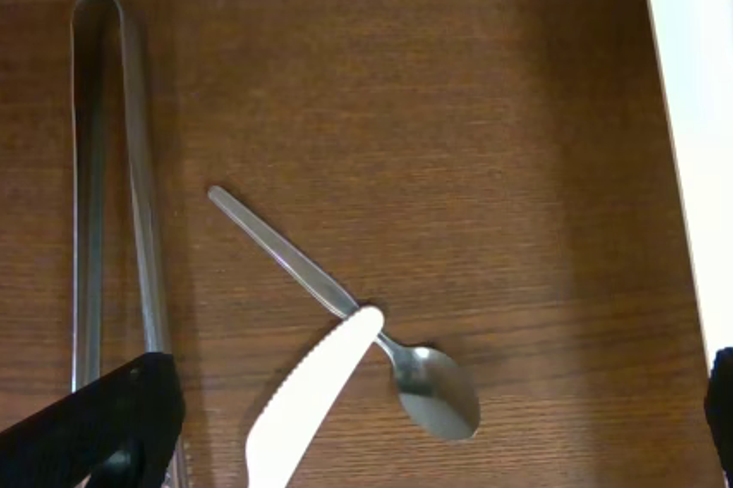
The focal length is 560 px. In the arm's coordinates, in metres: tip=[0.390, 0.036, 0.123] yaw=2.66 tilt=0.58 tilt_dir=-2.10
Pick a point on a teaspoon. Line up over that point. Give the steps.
Teaspoon: pixel (327, 286)
Spot straight below the gripper: (435, 305)
Error right in the picture ~ -0.044 m
Error up in the picture ~ 0.008 m
Picture right, in the arm's axes = (cos(yaw), sin(yaw)) = (cos(2.66), sin(2.66)) = (-0.886, 0.463)
Picture up, in the arm's axes = (-sin(yaw), cos(yaw)) = (-0.463, -0.886)
Move = error right * picture right + error up * picture up = -0.044 * (-0.886, 0.463) + 0.008 * (-0.463, -0.886) = (0.035, -0.027) m
Target = tip + move = (0.390, 0.036) + (0.035, -0.027) = (0.425, 0.009) m
Distance to move = sqrt(0.035**2 + (-0.027)**2) = 0.044 m
Lined up already (within 0.02 m)? 0.044 >= 0.02, so no
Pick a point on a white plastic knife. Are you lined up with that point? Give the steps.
White plastic knife: pixel (309, 399)
Spot straight below the gripper: (435, 305)
Error right in the picture ~ -0.049 m
Error up in the picture ~ -0.036 m
Picture right, in the arm's axes = (cos(yaw), sin(yaw)) = (cos(2.66), sin(2.66)) = (-0.886, 0.463)
Picture up, in the arm's axes = (-sin(yaw), cos(yaw)) = (-0.463, -0.886)
Move = error right * picture right + error up * picture up = -0.049 * (-0.886, 0.463) + (-0.036) * (-0.463, -0.886) = (0.060, 0.009) m
Target = tip + move = (0.390, 0.036) + (0.060, 0.009) = (0.450, 0.045) m
Distance to move = sqrt(0.060**2 + 0.009**2) = 0.061 m
Lined up (within 0.02 m)? 0.061 >= 0.02, so no
